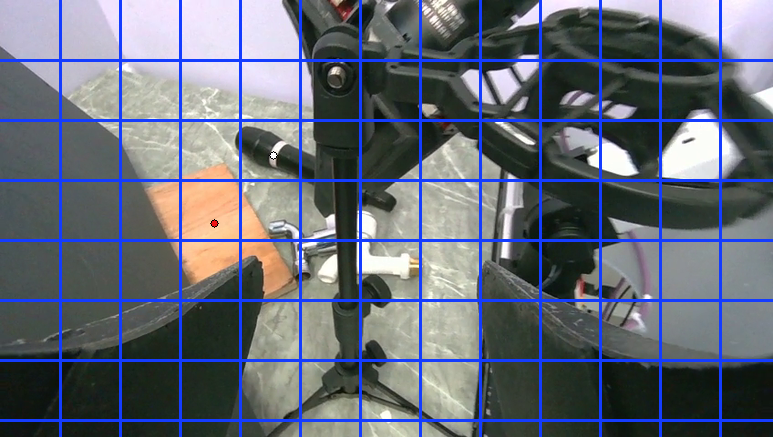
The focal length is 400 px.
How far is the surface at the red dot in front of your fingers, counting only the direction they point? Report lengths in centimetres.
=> 20.1 cm
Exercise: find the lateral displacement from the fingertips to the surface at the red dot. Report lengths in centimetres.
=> 19.3 cm to the left
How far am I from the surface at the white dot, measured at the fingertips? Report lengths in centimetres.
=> 40.2 cm
